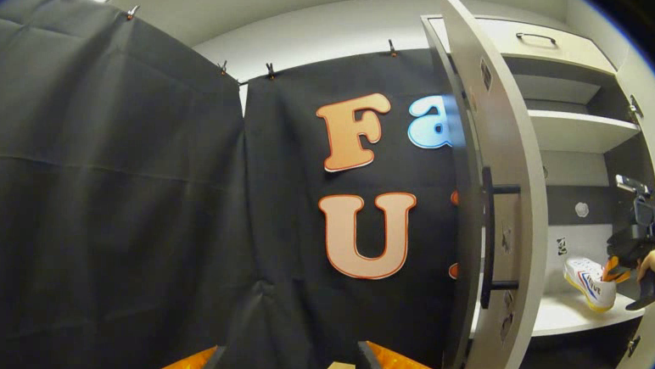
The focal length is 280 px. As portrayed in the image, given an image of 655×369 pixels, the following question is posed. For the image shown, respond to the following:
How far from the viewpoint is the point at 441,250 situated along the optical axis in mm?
835

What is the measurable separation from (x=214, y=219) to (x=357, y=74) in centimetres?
85.4

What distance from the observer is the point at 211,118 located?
0.93 meters

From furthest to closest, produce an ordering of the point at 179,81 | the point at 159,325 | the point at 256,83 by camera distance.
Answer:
the point at 256,83 > the point at 179,81 > the point at 159,325

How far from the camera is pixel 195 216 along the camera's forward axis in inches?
30.51

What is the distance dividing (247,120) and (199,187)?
0.45 metres

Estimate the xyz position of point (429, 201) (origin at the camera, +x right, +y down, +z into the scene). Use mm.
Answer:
(345, 55, 869)

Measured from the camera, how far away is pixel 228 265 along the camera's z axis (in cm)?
87.5

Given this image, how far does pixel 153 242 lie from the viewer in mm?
598

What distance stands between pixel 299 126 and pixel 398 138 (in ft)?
1.29

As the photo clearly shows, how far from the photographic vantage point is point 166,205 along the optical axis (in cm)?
67.0

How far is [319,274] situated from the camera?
3.194ft

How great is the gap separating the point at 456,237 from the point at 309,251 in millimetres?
544

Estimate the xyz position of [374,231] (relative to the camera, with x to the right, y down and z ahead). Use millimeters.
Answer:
(165, 179, 917)

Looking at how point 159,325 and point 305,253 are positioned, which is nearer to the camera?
point 159,325

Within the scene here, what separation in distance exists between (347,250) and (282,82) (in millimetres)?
854

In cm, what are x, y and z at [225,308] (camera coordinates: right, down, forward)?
(-34.8, 48.2, 79.6)

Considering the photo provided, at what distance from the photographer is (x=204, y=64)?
3.009 feet

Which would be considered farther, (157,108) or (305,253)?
(305,253)

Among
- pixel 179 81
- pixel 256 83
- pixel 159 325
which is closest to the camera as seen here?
pixel 159 325

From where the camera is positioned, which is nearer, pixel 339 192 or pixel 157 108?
pixel 157 108

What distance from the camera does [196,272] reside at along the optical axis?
0.72 meters

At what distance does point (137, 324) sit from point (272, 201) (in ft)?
2.31
